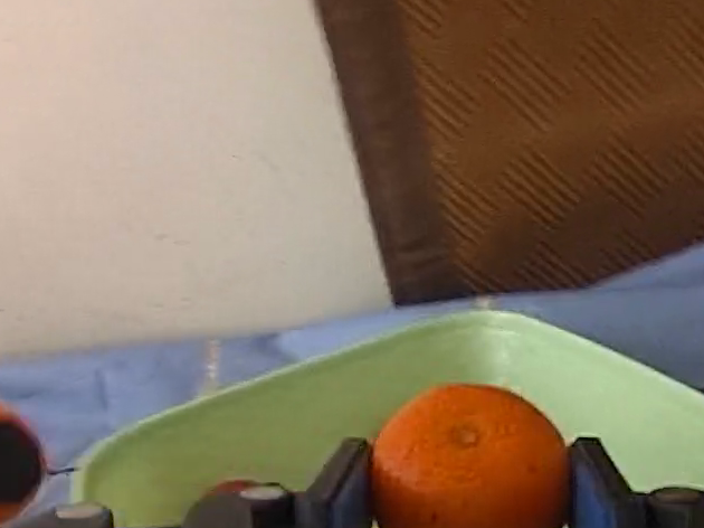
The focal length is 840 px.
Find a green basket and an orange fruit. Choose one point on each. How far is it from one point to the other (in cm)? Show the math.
Green basket: at (283, 443), depth: about 30.0 cm
Orange fruit: at (469, 469), depth: about 11.8 cm
Gap in the image plane: about 7.8 cm
Depth gap = 30.0 - 11.8 = 18.2 cm
Distance = sqrt(gap in the image plane^2 + depth gap^2) = sqrt(7.8^2 + 18.2^2) = 19.8 cm
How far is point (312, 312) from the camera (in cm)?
44.1
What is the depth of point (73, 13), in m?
0.395
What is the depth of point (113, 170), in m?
0.425
